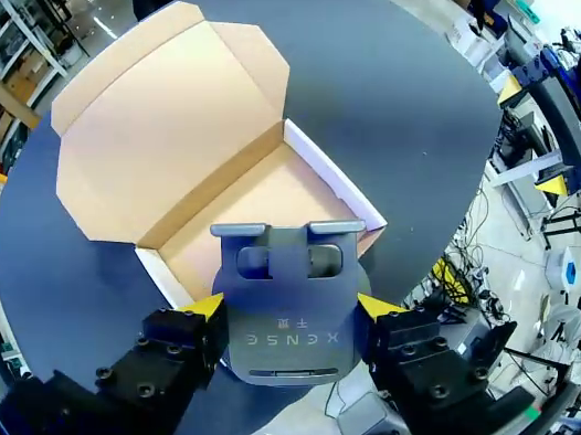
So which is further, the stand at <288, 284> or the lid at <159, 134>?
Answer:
The lid
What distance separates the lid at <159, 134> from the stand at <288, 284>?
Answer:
17.0 cm
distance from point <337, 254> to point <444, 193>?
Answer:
24.6 cm
